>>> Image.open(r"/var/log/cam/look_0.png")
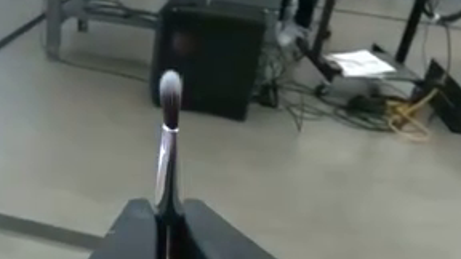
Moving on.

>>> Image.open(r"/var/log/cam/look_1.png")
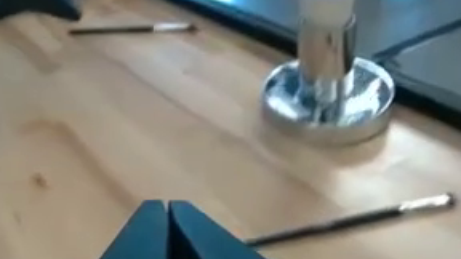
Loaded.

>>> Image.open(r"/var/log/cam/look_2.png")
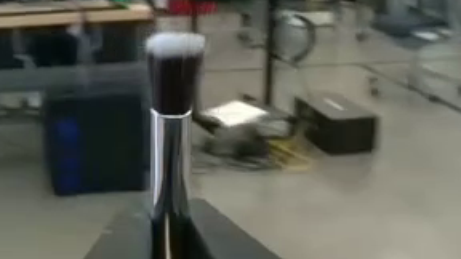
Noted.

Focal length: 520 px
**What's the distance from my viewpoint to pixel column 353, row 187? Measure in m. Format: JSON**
{"estimate_m": 2.59}

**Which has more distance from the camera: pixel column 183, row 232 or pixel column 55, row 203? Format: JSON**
{"estimate": "pixel column 55, row 203"}

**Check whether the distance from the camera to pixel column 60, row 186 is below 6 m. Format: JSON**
{"estimate": true}

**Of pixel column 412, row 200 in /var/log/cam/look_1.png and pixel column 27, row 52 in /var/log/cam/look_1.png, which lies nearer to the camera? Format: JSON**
{"estimate": "pixel column 412, row 200 in /var/log/cam/look_1.png"}

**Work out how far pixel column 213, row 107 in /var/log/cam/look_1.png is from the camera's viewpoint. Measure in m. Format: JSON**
{"estimate_m": 0.45}

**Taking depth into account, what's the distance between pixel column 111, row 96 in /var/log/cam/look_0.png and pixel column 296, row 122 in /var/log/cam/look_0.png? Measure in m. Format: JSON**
{"estimate_m": 0.90}

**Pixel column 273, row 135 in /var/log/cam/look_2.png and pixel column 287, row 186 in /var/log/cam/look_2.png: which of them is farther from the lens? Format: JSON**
{"estimate": "pixel column 273, row 135 in /var/log/cam/look_2.png"}

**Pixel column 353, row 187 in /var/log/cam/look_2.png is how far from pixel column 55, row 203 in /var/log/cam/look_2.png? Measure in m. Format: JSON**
{"estimate_m": 1.39}

